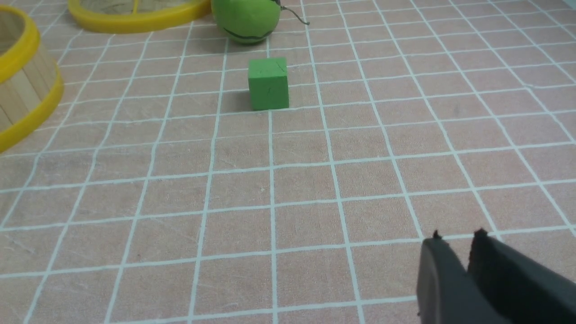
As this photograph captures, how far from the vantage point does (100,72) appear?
17.69 inches

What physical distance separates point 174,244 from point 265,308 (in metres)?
0.08

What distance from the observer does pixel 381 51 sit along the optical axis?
0.45 meters

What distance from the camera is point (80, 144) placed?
357 millimetres

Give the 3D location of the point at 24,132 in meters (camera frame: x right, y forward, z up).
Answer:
(-0.244, 0.367, 0.033)

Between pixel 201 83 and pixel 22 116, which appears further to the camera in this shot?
pixel 201 83

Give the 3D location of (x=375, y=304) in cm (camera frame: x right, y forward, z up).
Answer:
(4.5, 23.3, -7.7)

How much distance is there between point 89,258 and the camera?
268 mm

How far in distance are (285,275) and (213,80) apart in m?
0.25

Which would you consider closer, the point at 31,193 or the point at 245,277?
the point at 245,277

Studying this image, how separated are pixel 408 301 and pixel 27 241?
0.25 metres

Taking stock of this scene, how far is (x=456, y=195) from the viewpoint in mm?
289

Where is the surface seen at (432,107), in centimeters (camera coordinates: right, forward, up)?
(12.2, 36.7, 5.6)

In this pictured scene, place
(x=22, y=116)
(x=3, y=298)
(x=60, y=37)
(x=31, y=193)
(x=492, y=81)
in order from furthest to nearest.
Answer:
1. (x=60, y=37)
2. (x=492, y=81)
3. (x=22, y=116)
4. (x=31, y=193)
5. (x=3, y=298)

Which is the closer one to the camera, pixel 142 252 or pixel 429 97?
pixel 142 252

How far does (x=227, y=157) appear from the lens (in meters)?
0.33

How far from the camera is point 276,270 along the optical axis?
0.830ft

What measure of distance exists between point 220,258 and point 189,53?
291mm

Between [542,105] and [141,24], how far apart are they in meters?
0.45

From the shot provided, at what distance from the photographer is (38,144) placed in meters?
0.36

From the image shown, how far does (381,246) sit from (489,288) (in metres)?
0.17

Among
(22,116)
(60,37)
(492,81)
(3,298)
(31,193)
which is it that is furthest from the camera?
(60,37)

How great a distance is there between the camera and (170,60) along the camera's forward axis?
46.1 cm
